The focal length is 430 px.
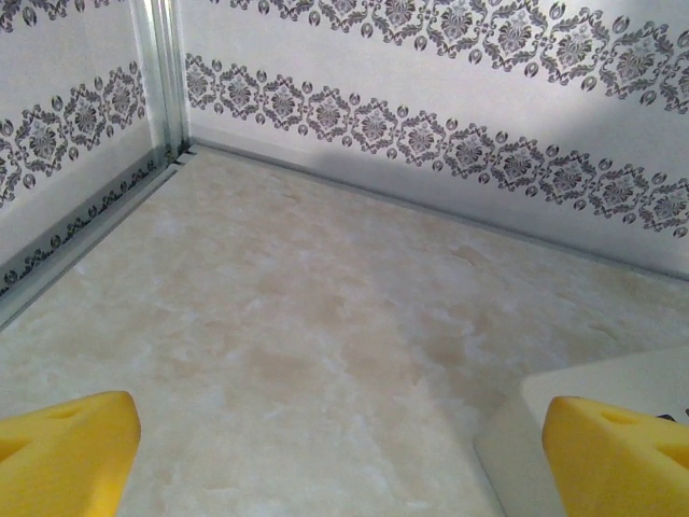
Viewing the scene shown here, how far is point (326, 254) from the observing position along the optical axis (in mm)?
451

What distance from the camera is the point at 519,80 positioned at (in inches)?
17.69

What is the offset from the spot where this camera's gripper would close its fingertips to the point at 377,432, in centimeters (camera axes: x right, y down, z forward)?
(2.9, 9.4, 22.4)

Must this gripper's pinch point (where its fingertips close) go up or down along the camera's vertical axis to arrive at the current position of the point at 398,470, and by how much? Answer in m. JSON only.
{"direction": "down", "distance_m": 0.114}

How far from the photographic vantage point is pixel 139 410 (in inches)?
12.01

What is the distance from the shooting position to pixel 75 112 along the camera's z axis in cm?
44.0

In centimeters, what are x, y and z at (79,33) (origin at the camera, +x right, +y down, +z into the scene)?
(-25.7, -22.7, 41.7)

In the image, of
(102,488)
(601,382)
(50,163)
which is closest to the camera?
(102,488)

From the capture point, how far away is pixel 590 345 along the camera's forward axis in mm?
409

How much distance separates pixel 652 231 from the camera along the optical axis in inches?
20.12

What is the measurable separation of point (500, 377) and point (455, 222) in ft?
0.714

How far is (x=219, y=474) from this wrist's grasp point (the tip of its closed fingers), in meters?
0.231

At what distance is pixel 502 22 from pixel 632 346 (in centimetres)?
34.8

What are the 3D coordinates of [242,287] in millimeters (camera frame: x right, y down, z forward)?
(-90, 24, 404)

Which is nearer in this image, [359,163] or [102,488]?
[102,488]

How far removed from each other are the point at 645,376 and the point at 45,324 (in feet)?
1.486

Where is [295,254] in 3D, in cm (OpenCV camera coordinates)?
(-4.4, -0.8, 44.5)

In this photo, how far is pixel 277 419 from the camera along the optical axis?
1.033ft

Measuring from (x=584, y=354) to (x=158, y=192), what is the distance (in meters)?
0.482

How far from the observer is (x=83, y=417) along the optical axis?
0.078 meters

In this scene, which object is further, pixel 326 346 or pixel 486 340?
pixel 486 340

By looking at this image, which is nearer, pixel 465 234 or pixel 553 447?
pixel 553 447

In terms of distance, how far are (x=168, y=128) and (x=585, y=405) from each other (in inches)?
23.72

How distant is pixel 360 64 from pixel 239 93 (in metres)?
0.164

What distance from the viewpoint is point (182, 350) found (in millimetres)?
346

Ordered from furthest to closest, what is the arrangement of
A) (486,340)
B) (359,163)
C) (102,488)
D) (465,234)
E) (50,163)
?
(359,163) > (465,234) > (50,163) > (486,340) > (102,488)

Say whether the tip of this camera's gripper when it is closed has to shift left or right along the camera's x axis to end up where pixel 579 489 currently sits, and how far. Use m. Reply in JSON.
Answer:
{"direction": "right", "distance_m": 0.047}
